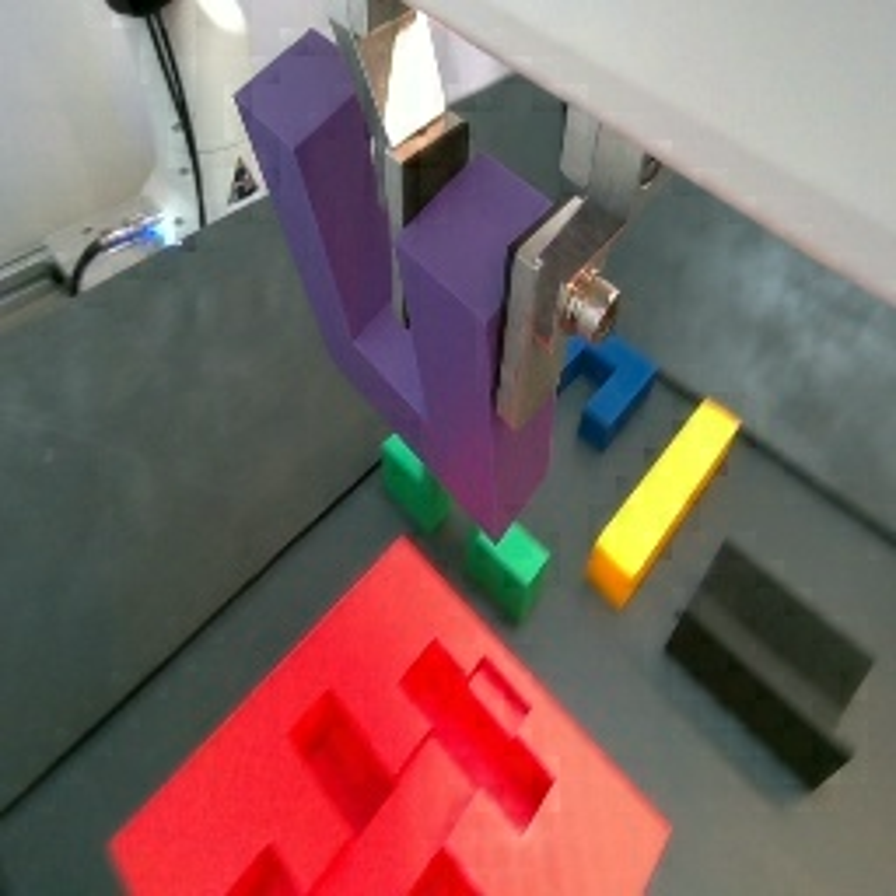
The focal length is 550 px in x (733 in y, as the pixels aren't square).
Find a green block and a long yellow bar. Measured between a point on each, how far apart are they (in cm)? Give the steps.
Green block: pixel (407, 484), depth ≈ 48.3 cm
Long yellow bar: pixel (621, 558), depth ≈ 44.4 cm
Offset in the image plane ≈ 18.0 cm
Depth offset = 48.3 - 44.4 = 3.9 cm
Total distance = sqrt(offset in the image plane^2 + depth offset^2) = sqrt(18.0^2 + 3.9^2) = 18.4 cm
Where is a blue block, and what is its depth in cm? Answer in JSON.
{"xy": [624, 379], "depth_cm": 57.1}
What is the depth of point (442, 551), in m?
0.486
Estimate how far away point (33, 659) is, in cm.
36.8
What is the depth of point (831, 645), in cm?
42.0
